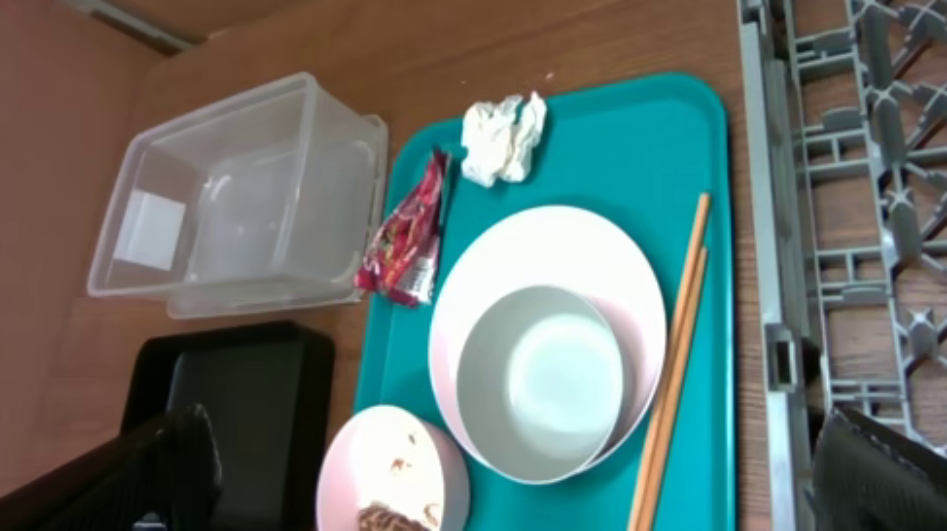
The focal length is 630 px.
- Between the red wrapper located at column 403, row 244 and the bowl located at column 541, row 380, which sits closer to the tool tip?
- Should be the bowl.
- Measure how far the white tissue located at column 502, row 135 is from the gripper's fingertips. Measure in mm.
- The white tissue located at column 502, row 135 is 406 millimetres away.
